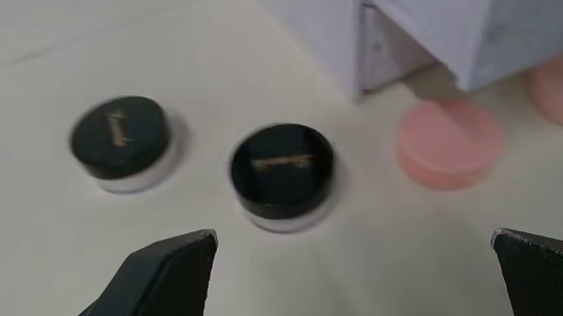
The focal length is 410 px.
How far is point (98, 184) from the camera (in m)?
0.228
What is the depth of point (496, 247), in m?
0.100
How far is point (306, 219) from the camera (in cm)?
20.1
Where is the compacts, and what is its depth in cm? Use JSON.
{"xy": [283, 169], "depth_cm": 20.2}
